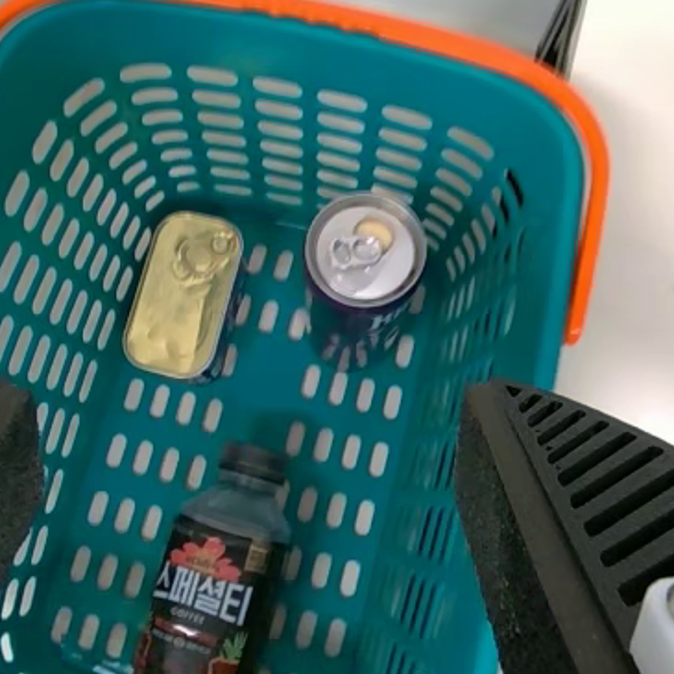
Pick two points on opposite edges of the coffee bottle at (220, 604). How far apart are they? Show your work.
Real size: about 6.3 cm
Edges: (153, 587), (268, 617)
Apparent size = sqrt((268 - 153)^2 + (617 - 587)^2) = 119 px
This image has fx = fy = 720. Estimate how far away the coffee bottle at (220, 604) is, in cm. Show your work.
Depth = focal length * real size / apparent size = 720 * 6.3 / 119 = 38.1 cm
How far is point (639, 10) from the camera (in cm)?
36.7
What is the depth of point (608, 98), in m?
0.356
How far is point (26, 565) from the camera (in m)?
0.427
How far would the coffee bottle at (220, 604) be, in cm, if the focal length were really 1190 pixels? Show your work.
Depth = focal length * real size / apparent size = 1190 * 6.3 / 119 = 63.0 cm
